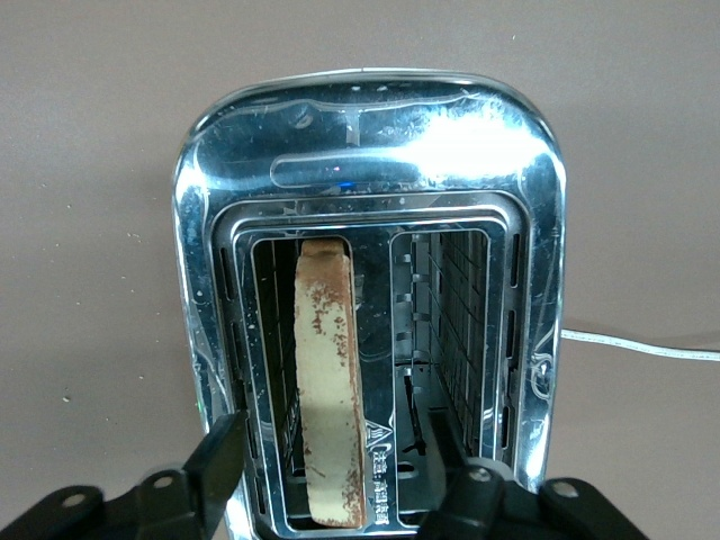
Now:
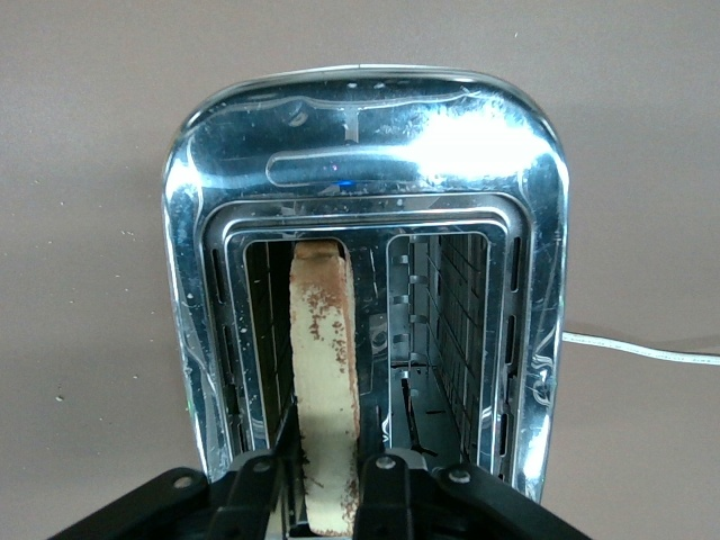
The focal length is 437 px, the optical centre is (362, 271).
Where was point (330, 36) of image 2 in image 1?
[331, 40]
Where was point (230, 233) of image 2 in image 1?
[238, 232]
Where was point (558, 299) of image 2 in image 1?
[557, 294]
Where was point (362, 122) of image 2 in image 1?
[366, 123]
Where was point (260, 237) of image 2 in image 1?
[267, 236]
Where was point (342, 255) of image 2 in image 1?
[347, 253]
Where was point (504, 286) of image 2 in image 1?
[504, 281]
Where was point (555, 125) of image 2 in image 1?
[553, 125]
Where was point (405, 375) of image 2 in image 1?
[408, 372]
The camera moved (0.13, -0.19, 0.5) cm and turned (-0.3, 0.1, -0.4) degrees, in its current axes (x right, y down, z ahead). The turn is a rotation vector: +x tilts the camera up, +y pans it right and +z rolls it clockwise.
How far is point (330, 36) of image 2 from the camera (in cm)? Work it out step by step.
Same point in image 1: (331, 40)
Lens distortion: small
Without the rotation = (331, 40) rotated by (0.3, -0.1, 0.4) degrees = (332, 37)
Disparity in x = 332 - 330 = 2 px, too small to triangulate
Depth ~ 29.9 cm
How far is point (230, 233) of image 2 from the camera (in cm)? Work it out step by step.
Same point in image 1: (238, 232)
Lens distortion: small
Without the rotation = (238, 232) rotated by (0.3, -0.1, 0.4) degrees = (237, 229)
Disparity in x = 237 - 230 = 7 px, too small to triangulate
Depth ~ 15.4 cm
